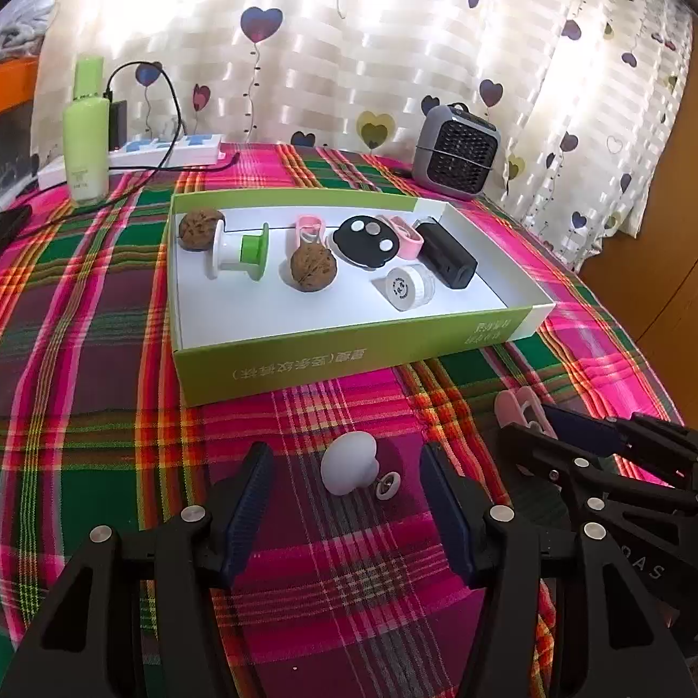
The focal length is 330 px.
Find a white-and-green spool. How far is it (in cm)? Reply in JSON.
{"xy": [239, 251], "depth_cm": 17.6}
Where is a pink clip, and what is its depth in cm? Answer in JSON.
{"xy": [518, 406], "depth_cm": 15.7}
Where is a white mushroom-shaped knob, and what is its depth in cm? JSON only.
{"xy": [349, 470], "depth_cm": 11.0}
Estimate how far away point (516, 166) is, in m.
0.582
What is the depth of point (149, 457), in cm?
11.1
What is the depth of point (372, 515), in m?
0.121
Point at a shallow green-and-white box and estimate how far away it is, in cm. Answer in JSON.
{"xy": [293, 365], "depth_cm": 13.6}
